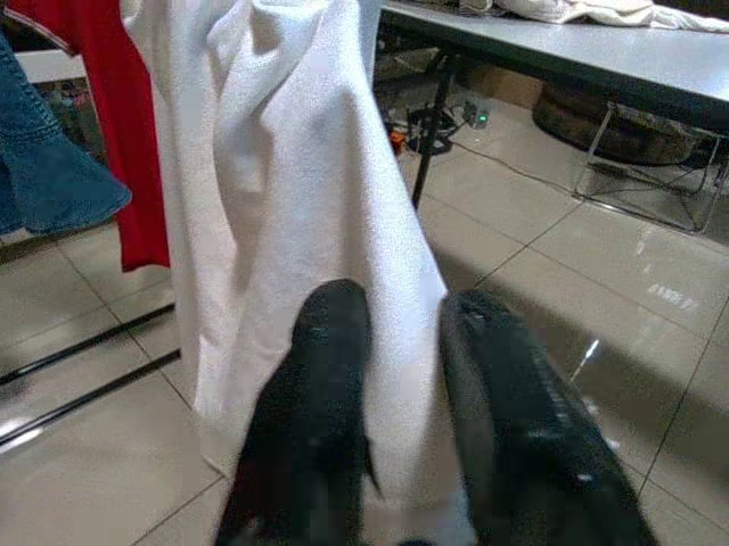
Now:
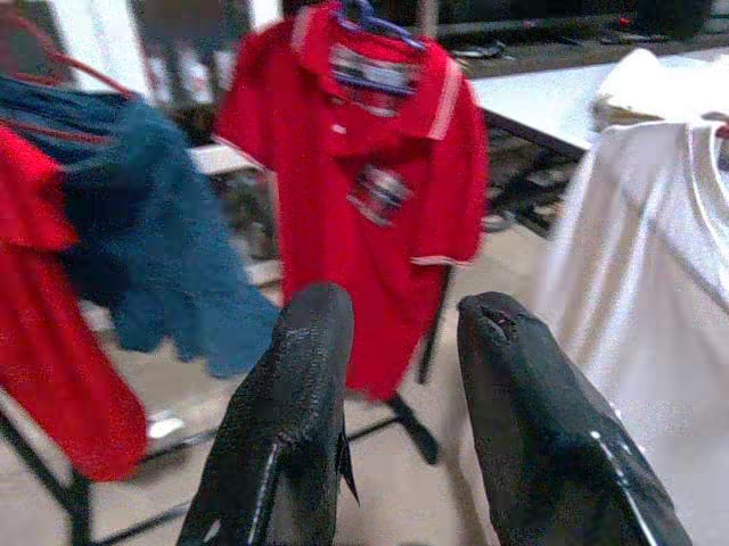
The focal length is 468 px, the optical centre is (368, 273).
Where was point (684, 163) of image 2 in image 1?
out of view
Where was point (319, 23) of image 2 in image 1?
out of view
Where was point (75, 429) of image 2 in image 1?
out of view
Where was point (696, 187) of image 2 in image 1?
out of view
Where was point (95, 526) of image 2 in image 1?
out of view
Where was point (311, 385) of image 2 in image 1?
on the gripper
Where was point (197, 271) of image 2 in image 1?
out of view
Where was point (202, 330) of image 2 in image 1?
out of view
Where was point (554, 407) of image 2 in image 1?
on the gripper
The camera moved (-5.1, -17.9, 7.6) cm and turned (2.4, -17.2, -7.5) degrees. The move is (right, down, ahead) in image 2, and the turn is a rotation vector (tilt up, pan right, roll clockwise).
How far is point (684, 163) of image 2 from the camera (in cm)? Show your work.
Match in image 1: out of view, so can't triangulate
Depth ~ 33.1 cm
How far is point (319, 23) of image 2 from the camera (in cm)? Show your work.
Match in image 1: out of view, so can't triangulate
Depth ~ 57.8 cm
